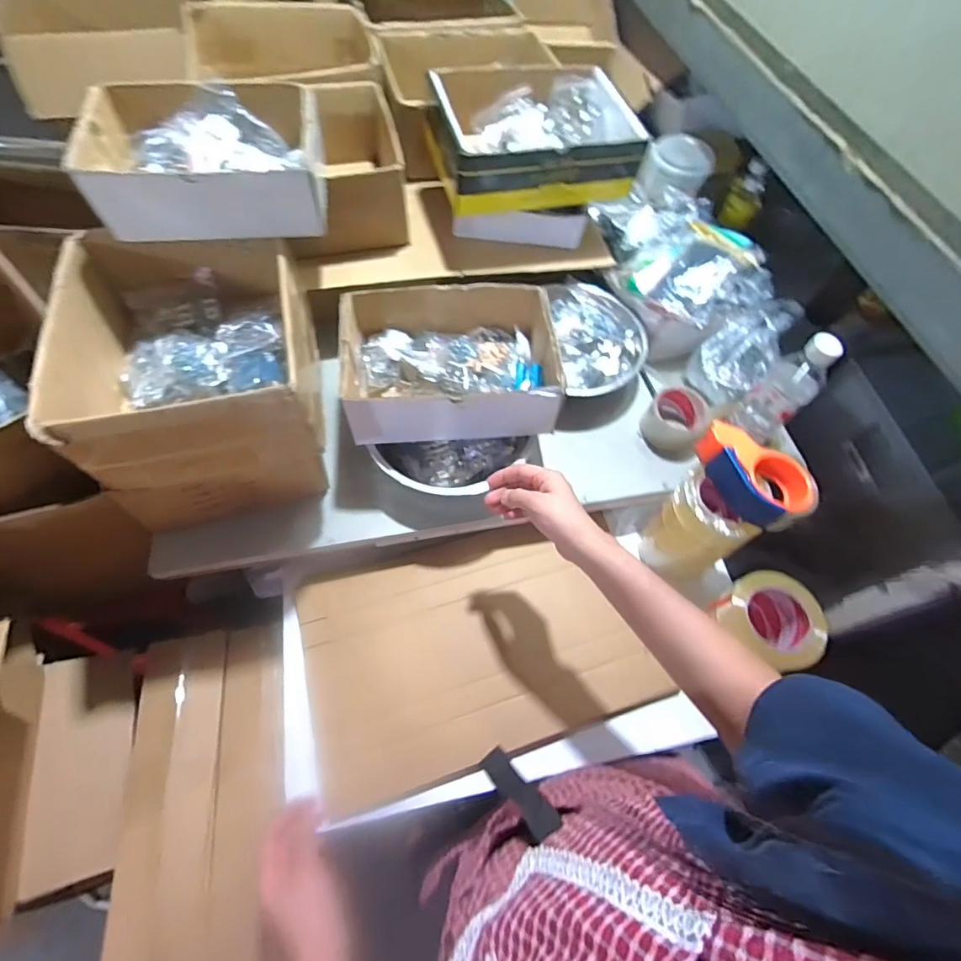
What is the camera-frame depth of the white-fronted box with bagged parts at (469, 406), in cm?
69.4
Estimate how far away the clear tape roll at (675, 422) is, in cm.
80.6
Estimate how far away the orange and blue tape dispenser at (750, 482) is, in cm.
62.9
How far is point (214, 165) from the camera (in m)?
0.559
